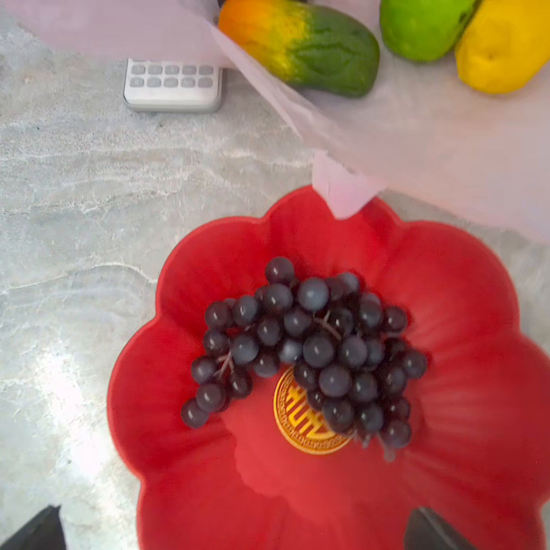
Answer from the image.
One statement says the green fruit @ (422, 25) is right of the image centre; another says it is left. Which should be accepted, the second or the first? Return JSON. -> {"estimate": "the first"}
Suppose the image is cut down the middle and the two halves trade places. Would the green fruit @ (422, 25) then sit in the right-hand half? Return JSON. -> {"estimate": "no"}
